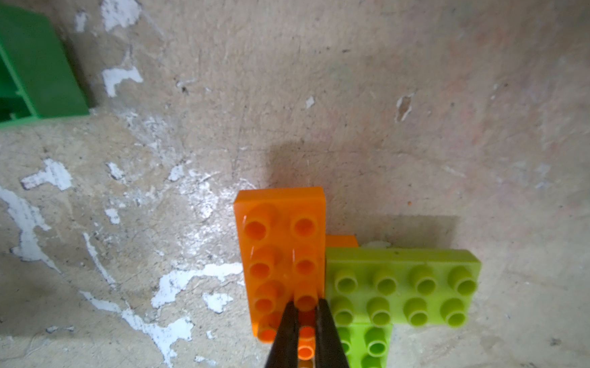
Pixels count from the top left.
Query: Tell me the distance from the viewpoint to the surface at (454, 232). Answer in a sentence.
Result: The camera sees the surface at (454, 232) at a depth of 10.7 cm.
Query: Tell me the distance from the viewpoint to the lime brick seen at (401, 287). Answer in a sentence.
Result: The camera sees the lime brick seen at (401, 287) at a depth of 9.3 cm.
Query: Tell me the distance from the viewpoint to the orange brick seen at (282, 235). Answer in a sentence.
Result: The camera sees the orange brick seen at (282, 235) at a depth of 8.4 cm.
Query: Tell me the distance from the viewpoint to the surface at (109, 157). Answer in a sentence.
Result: The camera sees the surface at (109, 157) at a depth of 10.2 cm.
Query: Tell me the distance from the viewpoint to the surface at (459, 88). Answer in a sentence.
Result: The camera sees the surface at (459, 88) at a depth of 8.7 cm.
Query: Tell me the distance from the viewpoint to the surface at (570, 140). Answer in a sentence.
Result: The camera sees the surface at (570, 140) at a depth of 9.1 cm.
